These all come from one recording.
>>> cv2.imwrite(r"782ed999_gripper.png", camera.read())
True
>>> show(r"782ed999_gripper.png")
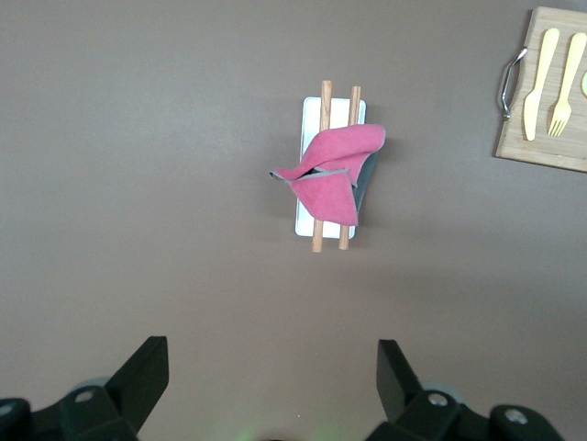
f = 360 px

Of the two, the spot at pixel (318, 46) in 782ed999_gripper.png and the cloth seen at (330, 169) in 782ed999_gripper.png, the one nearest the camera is the cloth seen at (330, 169) in 782ed999_gripper.png.
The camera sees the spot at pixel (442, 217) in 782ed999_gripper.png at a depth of 63.2 centimeters.
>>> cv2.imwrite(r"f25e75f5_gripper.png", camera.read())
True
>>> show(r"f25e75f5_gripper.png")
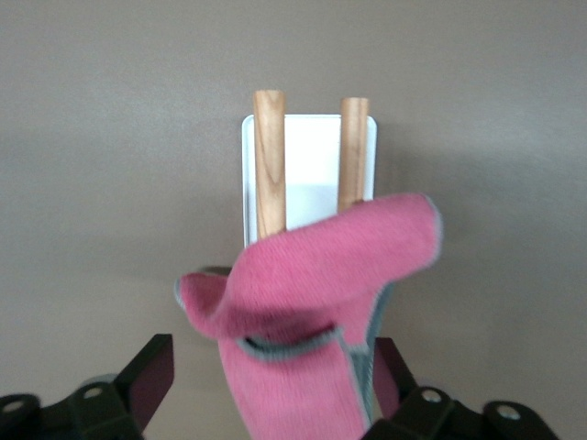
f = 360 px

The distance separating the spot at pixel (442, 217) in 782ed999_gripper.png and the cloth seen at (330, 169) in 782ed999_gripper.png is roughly 25.6 centimeters.
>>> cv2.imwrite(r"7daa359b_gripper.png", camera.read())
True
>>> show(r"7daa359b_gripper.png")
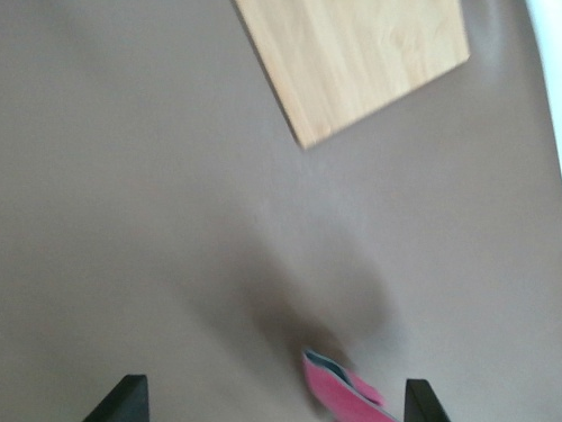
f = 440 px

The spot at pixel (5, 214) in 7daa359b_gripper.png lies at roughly 46.5 centimeters from the camera.
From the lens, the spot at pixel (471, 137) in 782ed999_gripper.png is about 60.8 centimeters away.
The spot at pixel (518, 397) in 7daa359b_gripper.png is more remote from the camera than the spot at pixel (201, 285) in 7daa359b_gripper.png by 27.1 centimeters.
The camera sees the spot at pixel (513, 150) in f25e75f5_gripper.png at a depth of 28.6 centimeters.
